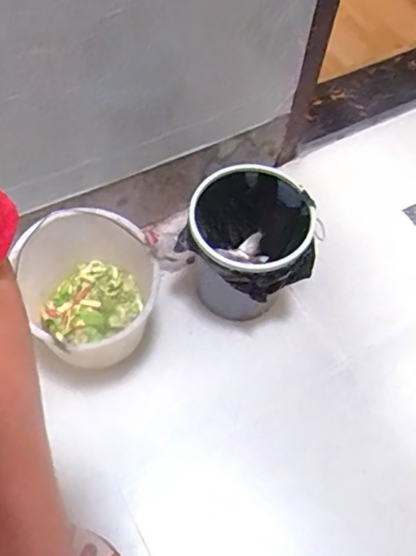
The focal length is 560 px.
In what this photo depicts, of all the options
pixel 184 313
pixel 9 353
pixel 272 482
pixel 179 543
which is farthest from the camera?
pixel 184 313

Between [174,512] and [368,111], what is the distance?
3.923 ft

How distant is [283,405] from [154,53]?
844 mm

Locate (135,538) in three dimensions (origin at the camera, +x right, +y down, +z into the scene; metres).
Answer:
(-0.143, 0.508, 1.081)

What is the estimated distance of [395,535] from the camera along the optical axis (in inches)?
44.98

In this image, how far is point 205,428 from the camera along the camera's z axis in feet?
4.139

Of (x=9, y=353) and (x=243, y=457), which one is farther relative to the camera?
(x=243, y=457)

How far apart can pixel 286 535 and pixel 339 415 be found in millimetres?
294

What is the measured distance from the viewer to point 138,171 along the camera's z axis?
129.9 cm

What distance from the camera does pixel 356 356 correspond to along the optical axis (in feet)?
4.477

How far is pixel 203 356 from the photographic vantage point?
1335 mm

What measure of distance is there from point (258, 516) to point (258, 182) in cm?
71.7

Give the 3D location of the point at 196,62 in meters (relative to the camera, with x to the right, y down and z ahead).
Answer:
(-0.026, -0.484, 1.255)

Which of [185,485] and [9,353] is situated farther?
[185,485]

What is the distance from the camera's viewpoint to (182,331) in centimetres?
135.8

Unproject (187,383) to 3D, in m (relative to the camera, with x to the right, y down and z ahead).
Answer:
(-0.049, 0.250, 1.308)

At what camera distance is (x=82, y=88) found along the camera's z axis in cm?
120.5

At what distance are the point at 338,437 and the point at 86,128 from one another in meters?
0.904

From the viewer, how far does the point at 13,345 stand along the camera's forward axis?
0.366 meters

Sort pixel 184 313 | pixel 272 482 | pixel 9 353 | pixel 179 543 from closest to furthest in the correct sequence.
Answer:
pixel 9 353 → pixel 179 543 → pixel 272 482 → pixel 184 313

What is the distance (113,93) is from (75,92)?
0.084 m

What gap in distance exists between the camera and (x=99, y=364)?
4.270ft

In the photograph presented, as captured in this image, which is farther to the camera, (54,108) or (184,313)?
(184,313)
